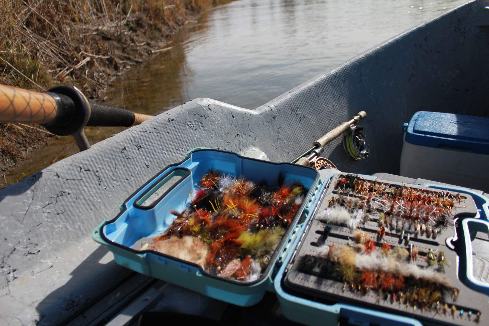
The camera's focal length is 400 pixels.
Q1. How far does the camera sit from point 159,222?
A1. 58.8 cm.

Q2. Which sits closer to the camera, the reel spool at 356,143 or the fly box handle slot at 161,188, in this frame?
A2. The fly box handle slot.

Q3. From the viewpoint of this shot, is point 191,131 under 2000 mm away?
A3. Yes.

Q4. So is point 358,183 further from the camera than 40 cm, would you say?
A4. Yes.

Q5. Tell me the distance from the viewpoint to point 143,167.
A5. 66.2 cm.

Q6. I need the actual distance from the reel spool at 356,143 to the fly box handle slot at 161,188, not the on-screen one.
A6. 54.7 cm.

